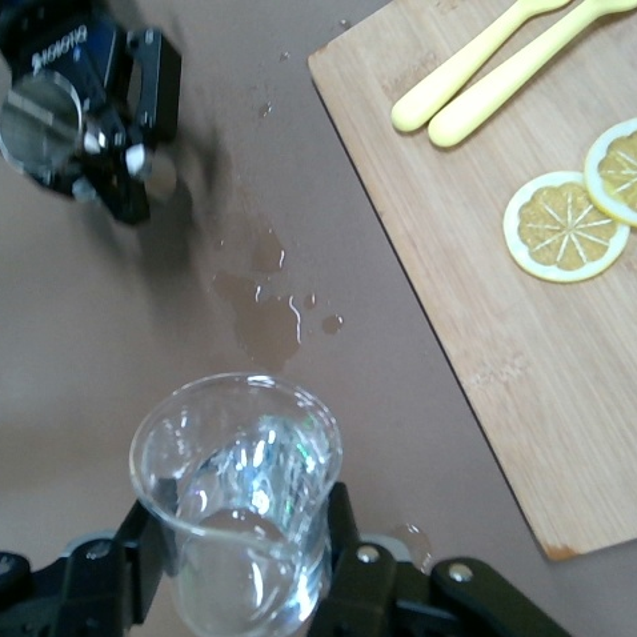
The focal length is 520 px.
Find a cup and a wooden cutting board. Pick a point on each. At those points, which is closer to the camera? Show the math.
Cup: pixel (236, 459), depth ≈ 17.0 cm
Wooden cutting board: pixel (583, 376), depth ≈ 25.2 cm
Comparison: 17.0 < 25.2
Closer to the camera: cup
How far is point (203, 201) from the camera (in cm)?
37.5
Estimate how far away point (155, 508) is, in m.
0.136
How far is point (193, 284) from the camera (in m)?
0.367
